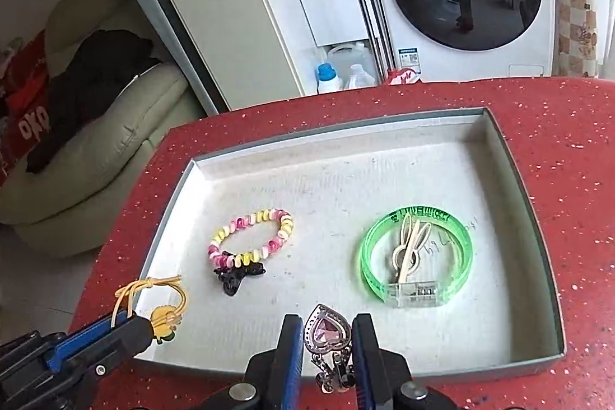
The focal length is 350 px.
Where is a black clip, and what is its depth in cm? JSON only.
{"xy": [236, 276], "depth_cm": 25.4}
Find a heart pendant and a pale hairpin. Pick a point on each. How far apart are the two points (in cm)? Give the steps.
Heart pendant: at (329, 334), depth ≈ 12.2 cm
Pale hairpin: at (407, 250), depth ≈ 22.9 cm
Offset across the image ≈ 6.1 cm
Depth offset = 22.9 − 12.2 = 10.7 cm
Total distance = √(offset across the image² + depth offset²) = √(6.1² + 10.7²) = 12.3 cm
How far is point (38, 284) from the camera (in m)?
1.326
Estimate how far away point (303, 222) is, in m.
0.279
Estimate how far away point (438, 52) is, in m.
1.009
